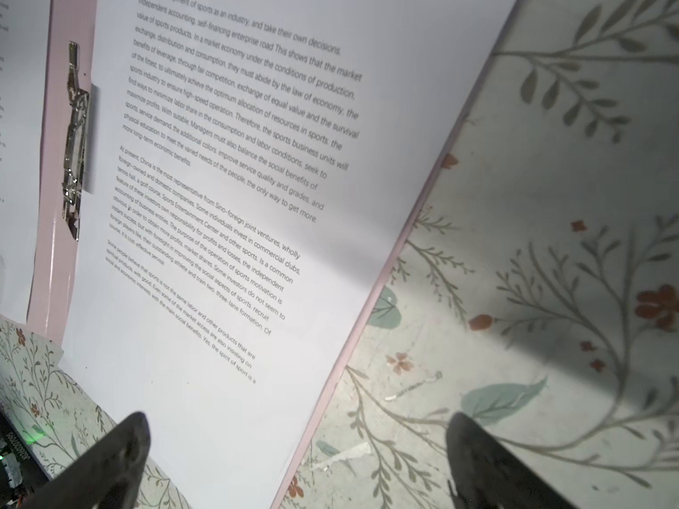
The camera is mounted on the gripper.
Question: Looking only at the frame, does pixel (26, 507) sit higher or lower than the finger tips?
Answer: lower

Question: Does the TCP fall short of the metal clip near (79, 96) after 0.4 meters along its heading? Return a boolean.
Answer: false

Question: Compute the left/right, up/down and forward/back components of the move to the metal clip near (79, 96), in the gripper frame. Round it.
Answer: left: 14 centimeters, up: 9 centimeters and forward: 16 centimeters

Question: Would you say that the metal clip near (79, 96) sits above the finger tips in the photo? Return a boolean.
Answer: true

